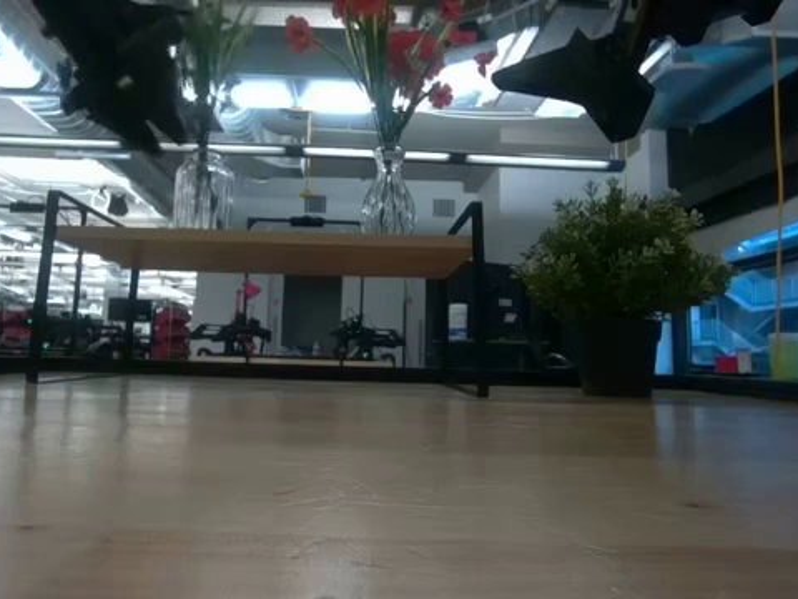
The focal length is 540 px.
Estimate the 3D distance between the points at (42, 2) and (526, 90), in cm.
42.3
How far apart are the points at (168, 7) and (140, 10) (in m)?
0.03
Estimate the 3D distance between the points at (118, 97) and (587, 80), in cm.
45.2
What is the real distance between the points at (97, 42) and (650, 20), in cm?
44.1
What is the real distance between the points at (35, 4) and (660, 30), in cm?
49.3
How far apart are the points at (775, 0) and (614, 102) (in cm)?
8.7
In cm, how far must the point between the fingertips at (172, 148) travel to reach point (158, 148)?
2.4
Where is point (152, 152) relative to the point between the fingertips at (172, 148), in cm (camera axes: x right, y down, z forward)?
-2.4, 0.1, 0.9
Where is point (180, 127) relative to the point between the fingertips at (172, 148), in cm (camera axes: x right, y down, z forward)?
1.7, -1.4, -2.7
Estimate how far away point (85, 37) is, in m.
0.48
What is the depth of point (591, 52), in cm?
32.3
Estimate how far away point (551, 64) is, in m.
0.32
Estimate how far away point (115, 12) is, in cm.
50.8
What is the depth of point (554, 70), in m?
0.31
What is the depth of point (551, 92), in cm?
31.2
